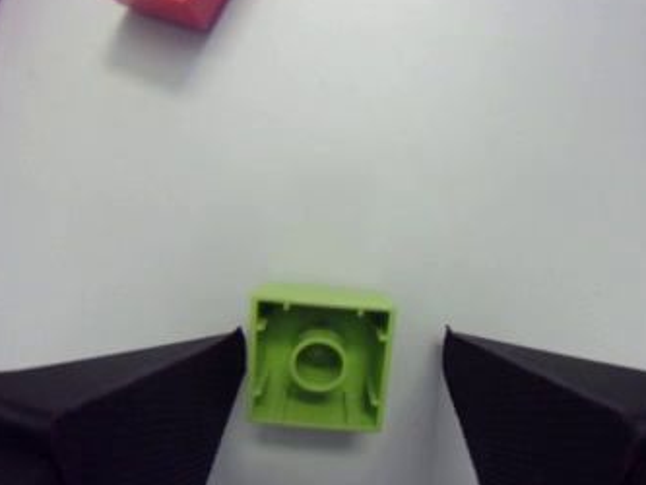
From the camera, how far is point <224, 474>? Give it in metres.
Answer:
0.122 meters
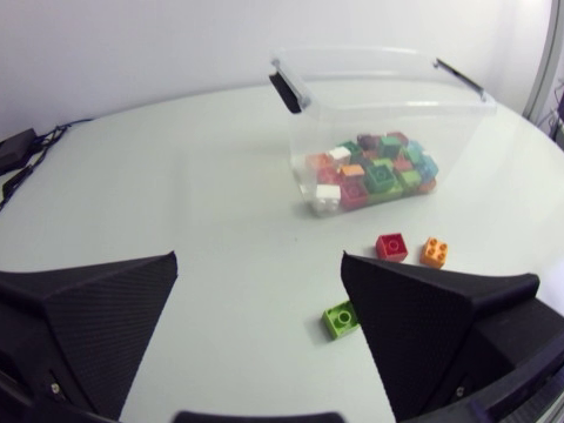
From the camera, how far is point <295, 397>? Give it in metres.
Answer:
0.217 meters
